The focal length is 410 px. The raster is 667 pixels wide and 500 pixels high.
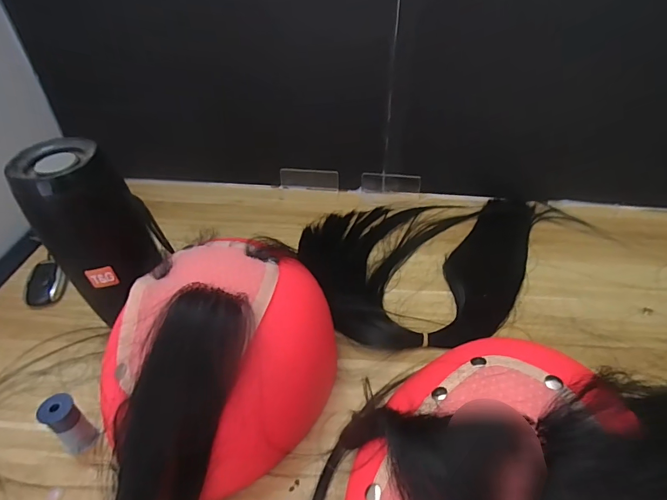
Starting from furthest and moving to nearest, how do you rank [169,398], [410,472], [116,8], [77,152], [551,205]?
[551,205] > [116,8] > [77,152] > [169,398] > [410,472]

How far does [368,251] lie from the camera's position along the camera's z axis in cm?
49.0

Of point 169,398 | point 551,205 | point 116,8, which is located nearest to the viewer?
point 169,398

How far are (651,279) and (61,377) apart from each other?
0.605m

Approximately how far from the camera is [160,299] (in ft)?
0.897

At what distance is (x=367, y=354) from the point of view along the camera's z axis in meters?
0.376

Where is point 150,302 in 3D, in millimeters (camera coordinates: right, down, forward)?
(-118, 34, 273)

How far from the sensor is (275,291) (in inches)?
11.45

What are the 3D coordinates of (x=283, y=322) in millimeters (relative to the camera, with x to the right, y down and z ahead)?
(-34, 50, 284)

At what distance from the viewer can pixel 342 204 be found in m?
0.552

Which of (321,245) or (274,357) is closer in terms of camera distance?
(274,357)

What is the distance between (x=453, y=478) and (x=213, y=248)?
0.219 metres

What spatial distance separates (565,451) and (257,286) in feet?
0.659

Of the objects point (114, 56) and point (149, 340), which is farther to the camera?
point (114, 56)

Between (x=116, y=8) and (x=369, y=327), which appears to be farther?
(x=116, y=8)

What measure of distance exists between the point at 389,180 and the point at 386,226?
0.079 m

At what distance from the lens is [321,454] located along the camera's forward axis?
31.3 centimetres

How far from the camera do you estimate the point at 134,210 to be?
33.7cm

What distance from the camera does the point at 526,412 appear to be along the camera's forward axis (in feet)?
0.681

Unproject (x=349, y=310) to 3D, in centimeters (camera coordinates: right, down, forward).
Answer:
(1.6, 6.1, 41.7)

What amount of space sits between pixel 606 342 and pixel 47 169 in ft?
1.608

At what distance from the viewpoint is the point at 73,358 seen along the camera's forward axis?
15.26 inches
